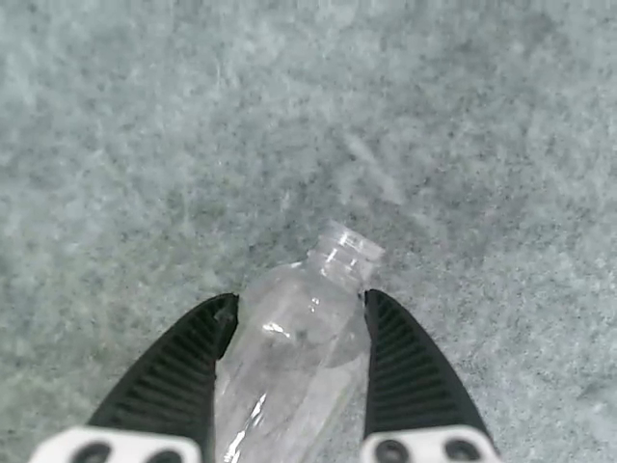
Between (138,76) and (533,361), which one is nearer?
(138,76)

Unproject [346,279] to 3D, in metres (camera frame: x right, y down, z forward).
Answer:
(0.009, 0.014, 0.131)

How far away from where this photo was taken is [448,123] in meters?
0.134

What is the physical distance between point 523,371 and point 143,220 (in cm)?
14.7

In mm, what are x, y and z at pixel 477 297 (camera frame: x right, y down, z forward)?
(56, 23, 153)

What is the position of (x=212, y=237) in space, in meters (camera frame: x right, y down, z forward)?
(-0.031, 0.002, 0.129)

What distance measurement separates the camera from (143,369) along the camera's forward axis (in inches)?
3.59

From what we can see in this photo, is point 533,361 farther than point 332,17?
Yes

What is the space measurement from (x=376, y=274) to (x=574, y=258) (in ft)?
0.249

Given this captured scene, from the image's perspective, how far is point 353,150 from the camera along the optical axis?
0.130m

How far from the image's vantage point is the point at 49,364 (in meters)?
0.130

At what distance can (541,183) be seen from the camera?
0.147m

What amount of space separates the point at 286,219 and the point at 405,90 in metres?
0.052

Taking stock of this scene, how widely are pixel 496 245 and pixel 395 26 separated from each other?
0.257 feet

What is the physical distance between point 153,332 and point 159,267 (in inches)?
0.83

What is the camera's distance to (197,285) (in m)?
0.132

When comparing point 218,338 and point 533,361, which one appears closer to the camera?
point 218,338

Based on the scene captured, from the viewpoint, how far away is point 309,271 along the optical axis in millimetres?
128

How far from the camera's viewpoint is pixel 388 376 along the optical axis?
99 millimetres

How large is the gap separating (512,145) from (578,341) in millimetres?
85

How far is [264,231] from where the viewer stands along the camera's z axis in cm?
13.1
